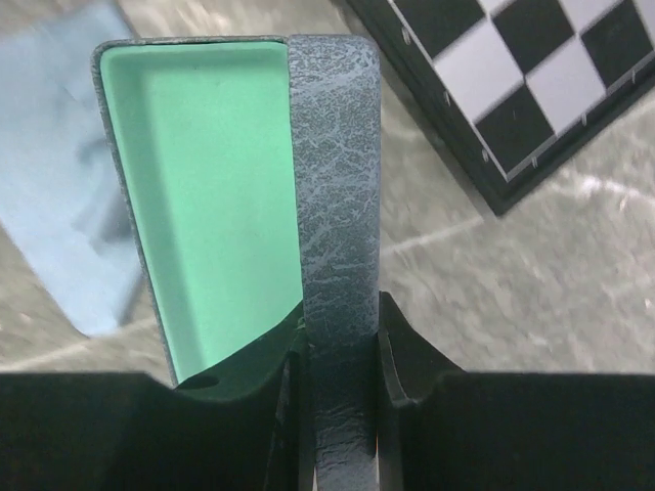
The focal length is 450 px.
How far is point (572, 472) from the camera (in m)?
0.03
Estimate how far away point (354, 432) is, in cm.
10.7
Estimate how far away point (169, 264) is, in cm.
17.2
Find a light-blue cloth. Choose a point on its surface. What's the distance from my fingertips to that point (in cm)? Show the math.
Where the fingertips would meet: pixel (347, 299), depth ≈ 14.9 cm
Light-blue cloth: pixel (8, 92), depth ≈ 19.3 cm
Ahead = object depth − fingertip depth = 19.3 − 14.9 = 4.4 cm
Right of the fingertips ≈ -15.1 cm
Down from the fingertips ≈ -8.5 cm
Distance = √(ahead² + right² + down²) = √(4.4² + (-15.1)² + (-8.5)²) = 17.9 cm
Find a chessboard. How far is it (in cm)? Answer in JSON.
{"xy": [524, 71], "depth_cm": 22.2}
